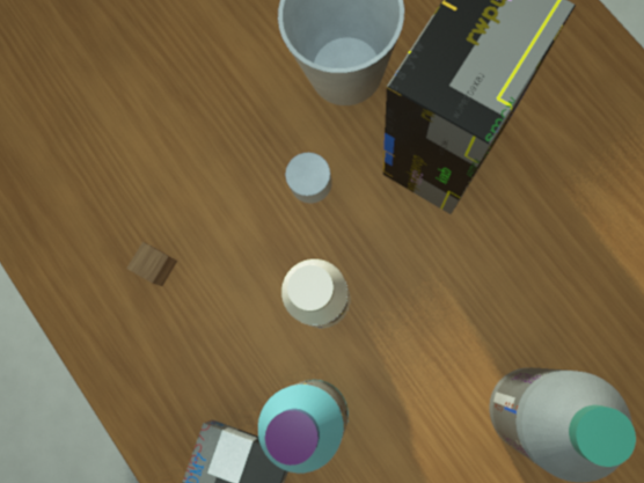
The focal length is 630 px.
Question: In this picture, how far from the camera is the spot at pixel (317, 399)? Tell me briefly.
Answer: 39.0 centimeters, roughly.

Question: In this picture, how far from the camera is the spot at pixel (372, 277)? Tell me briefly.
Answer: 50.5 centimeters, roughly.

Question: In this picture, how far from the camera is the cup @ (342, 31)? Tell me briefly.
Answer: 53.1 centimeters, roughly.

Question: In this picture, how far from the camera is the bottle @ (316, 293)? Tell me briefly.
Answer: 41.3 centimeters, roughly.

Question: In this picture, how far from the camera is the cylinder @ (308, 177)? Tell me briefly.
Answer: 49.6 centimeters, roughly.

